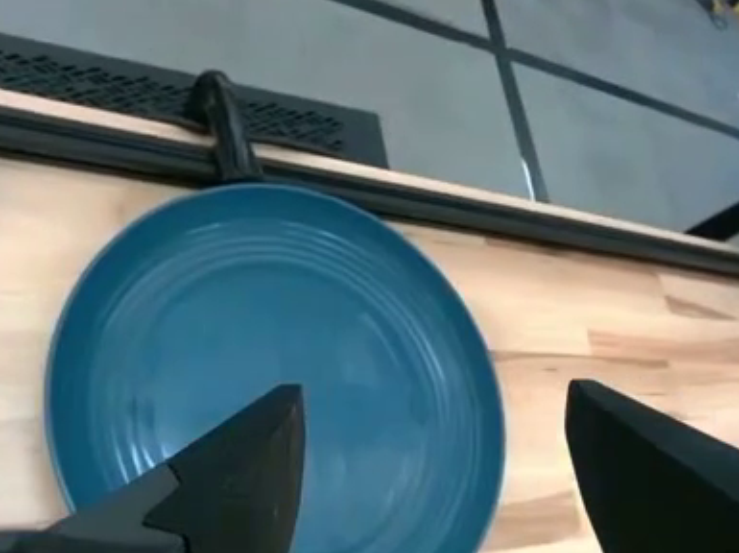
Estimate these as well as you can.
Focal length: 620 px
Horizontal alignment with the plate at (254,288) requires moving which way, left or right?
left
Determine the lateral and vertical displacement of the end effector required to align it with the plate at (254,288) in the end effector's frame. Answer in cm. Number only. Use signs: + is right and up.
-8.4, -6.3
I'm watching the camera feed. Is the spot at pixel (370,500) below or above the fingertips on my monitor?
below
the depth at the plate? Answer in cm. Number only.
36.8
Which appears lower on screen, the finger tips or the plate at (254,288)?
the finger tips
